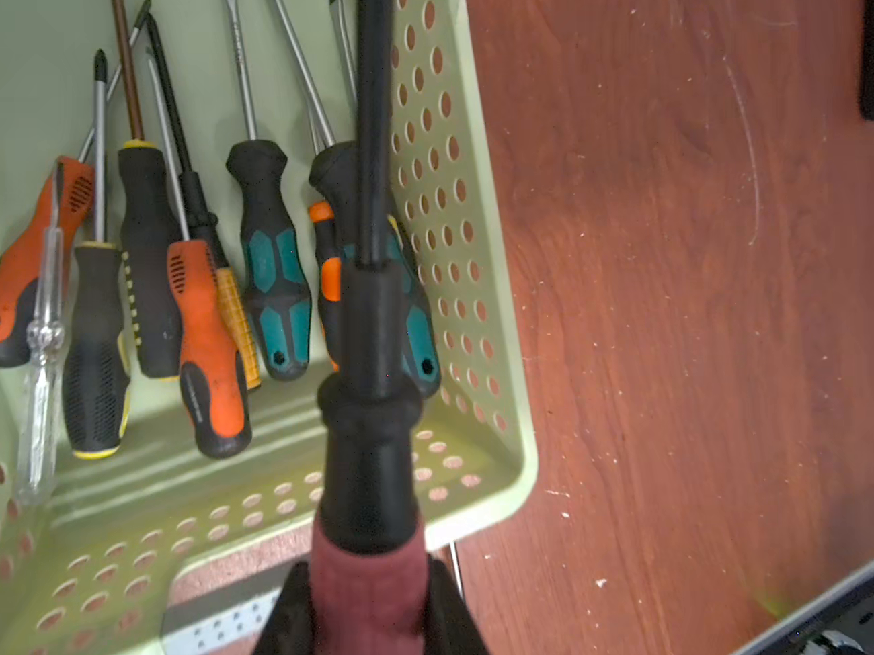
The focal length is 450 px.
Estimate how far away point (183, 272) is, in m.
0.187
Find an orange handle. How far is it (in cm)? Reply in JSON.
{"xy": [213, 377], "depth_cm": 18.6}
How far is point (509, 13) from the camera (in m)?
0.250
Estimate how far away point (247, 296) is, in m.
0.207
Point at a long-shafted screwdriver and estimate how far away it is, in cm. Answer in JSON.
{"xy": [150, 232], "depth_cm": 19.2}
